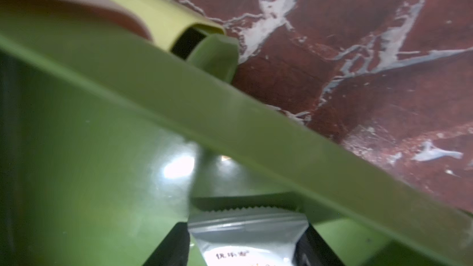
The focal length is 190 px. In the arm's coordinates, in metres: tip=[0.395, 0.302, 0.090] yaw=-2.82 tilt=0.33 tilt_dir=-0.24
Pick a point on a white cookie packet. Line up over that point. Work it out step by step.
White cookie packet: at (247, 240)
Going straight down, the gripper lands at: (242, 232)
Gap right in the image ≈ 0.004 m
Gap up in the image ≈ 0.001 m
Image right, in the arm's axes = (cos(yaw), sin(yaw)) = (cos(-2.82), sin(-2.82)) = (-0.949, -0.316)
Image up, in the arm's axes = (-sin(yaw), cos(yaw)) = (0.316, -0.949)
Move = gap right * image right + gap up * image up = 0.004 * (-0.949, -0.316) + 0.001 * (0.316, -0.949) = (-0.003, -0.002) m
Target = tip + move = (0.395, 0.302) + (-0.003, -0.002) = (0.392, 0.300) m
Distance to move = sqrt((-0.003)^2 + (-0.002)^2) = 0.004 m
Lined up already (within 0.02 m)? 0.004 < 0.02, so yes
